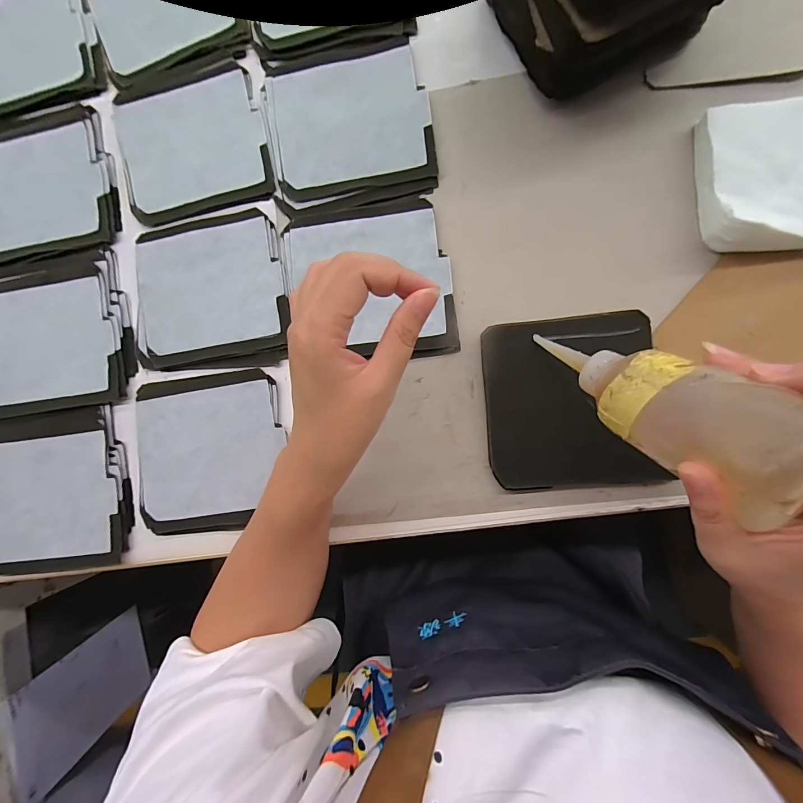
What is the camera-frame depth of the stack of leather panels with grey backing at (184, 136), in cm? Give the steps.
Opposite edges: (123, 164), (265, 127)
Real size across the line of sight ≈ 13.6 cm
Apparent size = √((265 − 123)² + (164 − 127)²) = 147 px
Focal length ≈ 370 px
Depth = focal length × real size / apparent size = 370 × 13.6 / 147 = 34.2 cm
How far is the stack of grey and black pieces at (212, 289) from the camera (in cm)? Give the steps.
Opposite edges: (212, 217), (212, 361)
Real size across the line of sight ≈ 12.7 cm
Apparent size = 361 − 217 = 144 px
Depth = focal length × real size / apparent size = 370 × 12.7 / 144 = 32.6 cm
